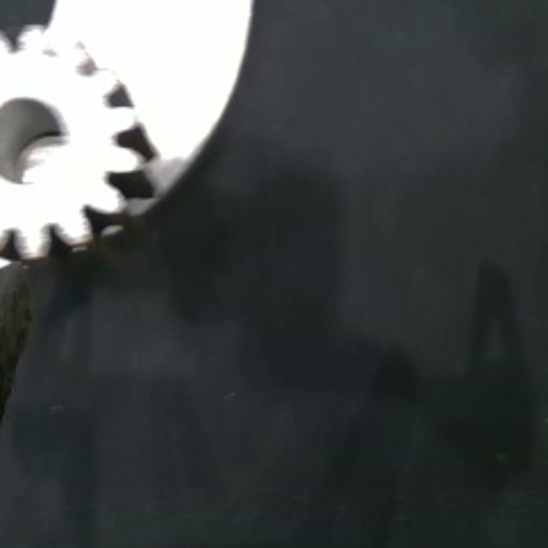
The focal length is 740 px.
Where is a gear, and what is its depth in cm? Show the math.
Pixel: (23, 151)
Edges: (1, 35), (52, 247)
Span in the image = √((52 - 1)² + (247 - 35)²) = 218 px
Physical span ≈ 4.4 cm
Distance from the camera = focal length · physical span / span in the image = 740 · 4.4 / 218 = 14.9 cm
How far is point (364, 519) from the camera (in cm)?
19.6
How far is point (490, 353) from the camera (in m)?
0.189
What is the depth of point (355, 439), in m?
0.193
